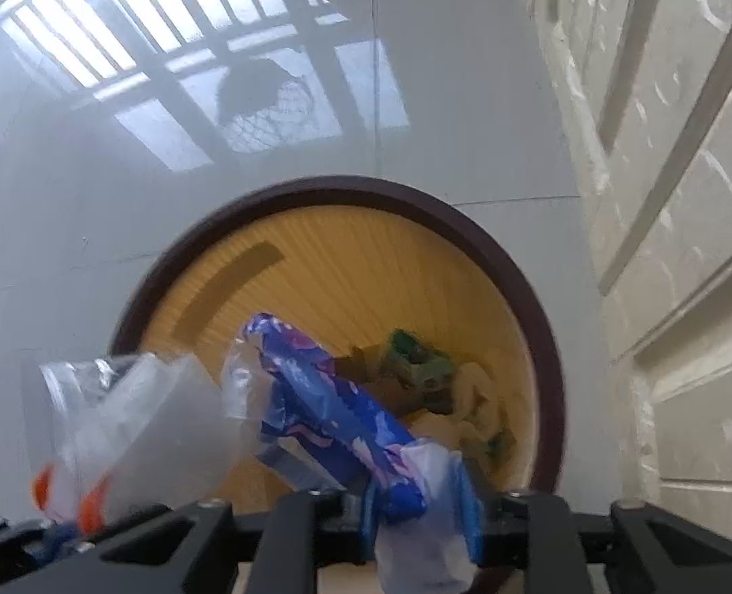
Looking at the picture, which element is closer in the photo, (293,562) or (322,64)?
(293,562)

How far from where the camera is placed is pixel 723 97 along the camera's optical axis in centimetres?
14.7

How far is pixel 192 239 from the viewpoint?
0.884 ft

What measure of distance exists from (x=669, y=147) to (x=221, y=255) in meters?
0.250

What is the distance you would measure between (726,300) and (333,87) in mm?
568

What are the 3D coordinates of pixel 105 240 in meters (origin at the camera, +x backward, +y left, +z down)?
(-0.643, 0.367, -0.086)

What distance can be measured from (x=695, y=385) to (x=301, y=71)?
2.056ft

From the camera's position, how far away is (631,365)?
12.45 inches

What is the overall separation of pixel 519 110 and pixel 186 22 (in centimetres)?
62.5

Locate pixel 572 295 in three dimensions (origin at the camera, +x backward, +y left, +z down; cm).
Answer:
(-46.2, -19.8, -0.4)

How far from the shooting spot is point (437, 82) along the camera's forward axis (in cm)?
59.0

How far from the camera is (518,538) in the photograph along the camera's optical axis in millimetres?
81

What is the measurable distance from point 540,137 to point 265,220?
381mm

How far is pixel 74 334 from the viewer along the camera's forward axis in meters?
0.605

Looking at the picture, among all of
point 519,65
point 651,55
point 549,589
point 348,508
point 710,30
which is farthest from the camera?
point 519,65

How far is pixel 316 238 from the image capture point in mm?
299

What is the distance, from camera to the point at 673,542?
0.218 feet

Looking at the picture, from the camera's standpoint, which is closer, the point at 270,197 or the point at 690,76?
the point at 690,76

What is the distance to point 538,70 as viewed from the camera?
562mm

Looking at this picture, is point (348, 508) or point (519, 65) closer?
point (348, 508)

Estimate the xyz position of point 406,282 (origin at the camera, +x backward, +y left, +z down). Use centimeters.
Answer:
(-33.7, -2.7, -1.0)

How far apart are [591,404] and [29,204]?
35.18 inches

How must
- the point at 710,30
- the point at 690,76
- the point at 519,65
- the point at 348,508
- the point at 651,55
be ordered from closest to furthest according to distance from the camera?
the point at 348,508 < the point at 710,30 < the point at 690,76 < the point at 651,55 < the point at 519,65
